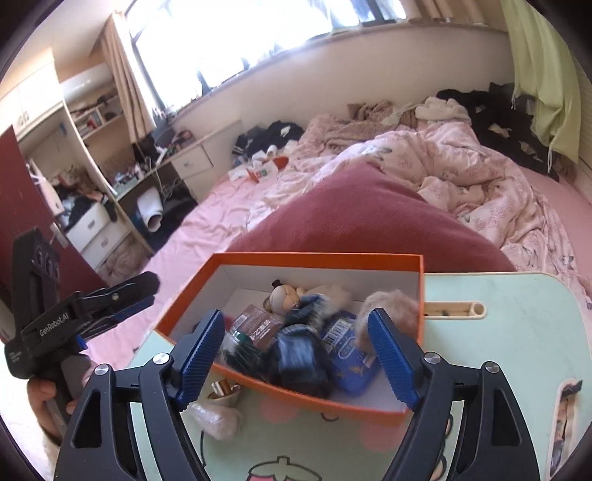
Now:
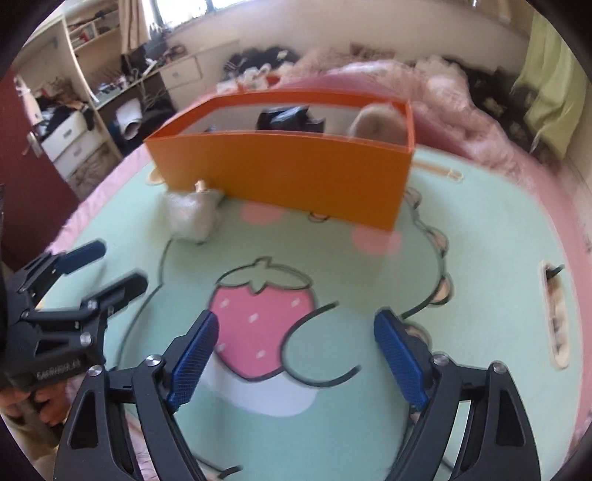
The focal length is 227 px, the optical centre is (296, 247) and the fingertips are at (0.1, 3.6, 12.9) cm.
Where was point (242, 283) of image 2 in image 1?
[268, 475]
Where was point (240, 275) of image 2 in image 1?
[266, 469]
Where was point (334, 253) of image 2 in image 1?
[341, 451]
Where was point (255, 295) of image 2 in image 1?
out of view
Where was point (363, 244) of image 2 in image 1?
[369, 441]
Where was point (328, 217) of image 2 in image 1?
[338, 418]
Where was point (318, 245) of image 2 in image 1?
[327, 446]
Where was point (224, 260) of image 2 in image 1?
[251, 454]
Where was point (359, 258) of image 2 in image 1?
[362, 454]
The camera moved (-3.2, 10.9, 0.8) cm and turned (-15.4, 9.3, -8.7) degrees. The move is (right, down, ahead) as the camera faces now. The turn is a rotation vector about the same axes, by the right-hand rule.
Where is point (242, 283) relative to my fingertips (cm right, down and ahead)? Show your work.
In image 1: (268, 475)
Lens distortion: too large to triangulate
Depth by eye ≈ 12.8 cm
Right of the camera = (x - centre x) × depth / focal length = (242 - 296) × 12.8 / 227 = -3.0 cm
Down from the camera = (y - centre y) × depth / focal length = (283 - 247) × 12.8 / 227 = 2.0 cm
From the fingertips = (right, down, depth) - fingertips = (-3.0, 2.0, 12.8) - (0.1, 3.6, 12.9) = (-3.1, -1.6, -0.1) cm
Would closing now pinch that exact spot? maybe
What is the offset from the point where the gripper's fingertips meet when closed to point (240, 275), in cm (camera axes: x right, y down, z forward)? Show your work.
In image 1: (266, 469)
Lens distortion: too large to triangulate
Depth by eye ≈ 13.2 cm
Right of the camera ≈ -3.4 cm
Down from the camera ≈ 1.7 cm
From the fingertips = (right, down, depth) - fingertips = (-3.4, 1.7, 13.2) - (0.1, 3.6, 12.9) = (-3.5, -1.9, 0.3) cm
Would closing now pinch that exact spot? no
